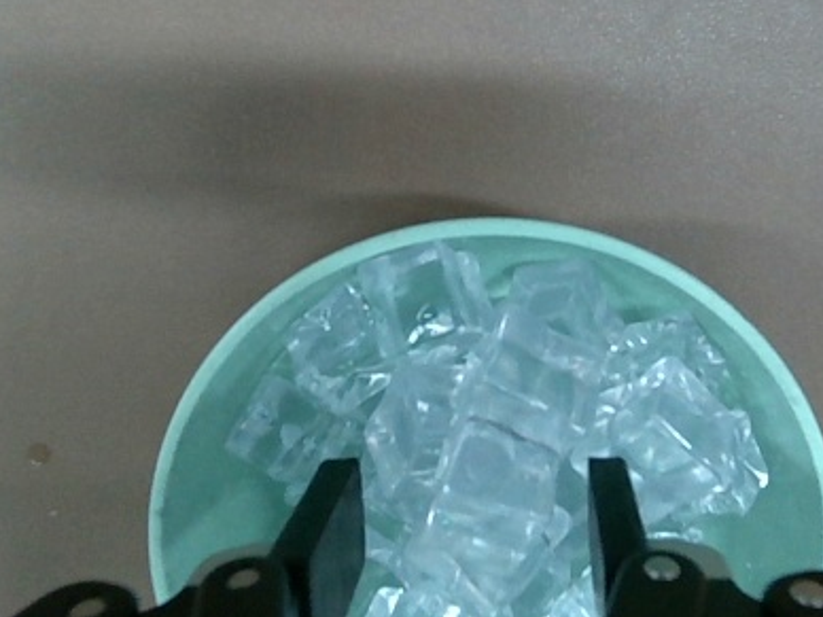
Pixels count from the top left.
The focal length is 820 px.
need to line up on the ice near column 425, row 293, how much each way
That's 0.4 in left and 1.6 in up.

How much more must the gripper move forward for its fingers to be level with the ice near column 425, row 293?
Close to 0.5 in.

